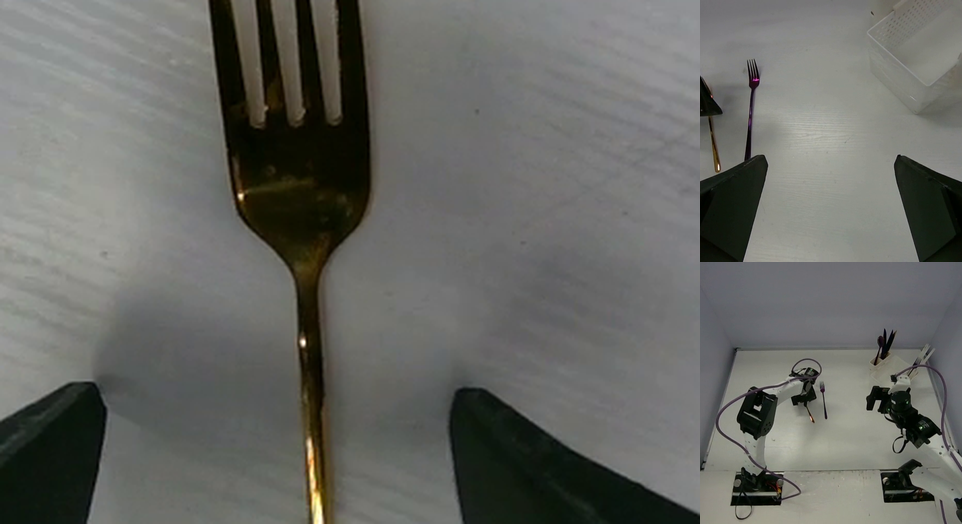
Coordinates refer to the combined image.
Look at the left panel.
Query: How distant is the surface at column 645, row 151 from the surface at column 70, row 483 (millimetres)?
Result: About 107 millimetres.
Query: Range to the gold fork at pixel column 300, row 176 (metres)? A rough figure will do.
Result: About 0.13 metres.
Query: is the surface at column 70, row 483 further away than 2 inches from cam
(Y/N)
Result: Y.
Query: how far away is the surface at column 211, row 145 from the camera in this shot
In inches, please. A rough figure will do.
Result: About 5 inches.
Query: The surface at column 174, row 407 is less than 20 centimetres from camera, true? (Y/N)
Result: Y.
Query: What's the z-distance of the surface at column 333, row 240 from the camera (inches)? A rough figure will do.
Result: About 5 inches.
